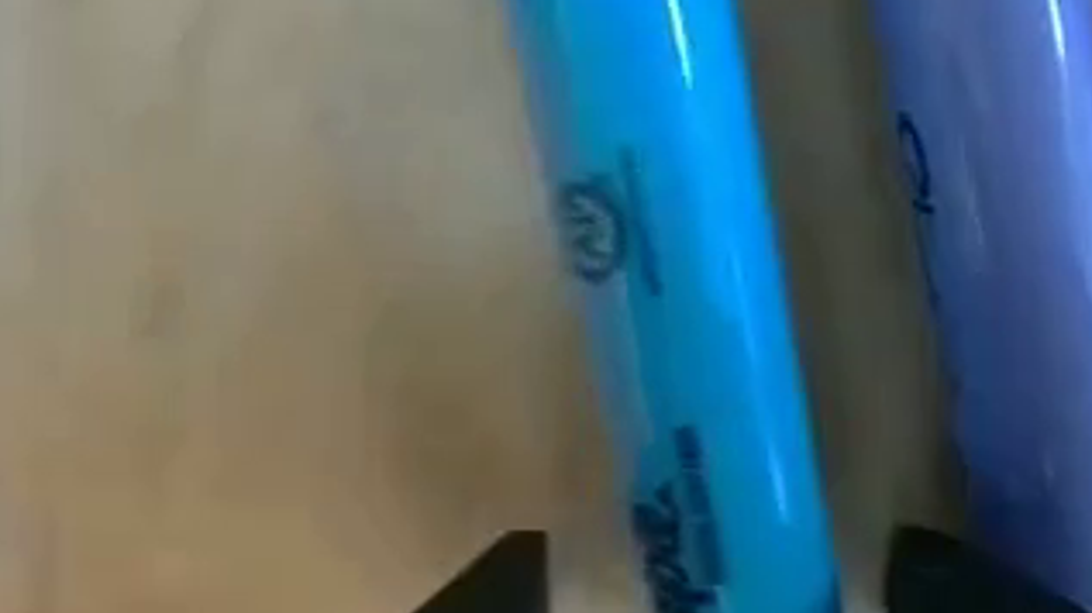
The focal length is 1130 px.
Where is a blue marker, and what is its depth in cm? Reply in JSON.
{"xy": [697, 545], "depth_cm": 9.1}
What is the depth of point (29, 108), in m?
0.103
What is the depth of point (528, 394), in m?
0.107
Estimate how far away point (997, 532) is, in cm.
9.8
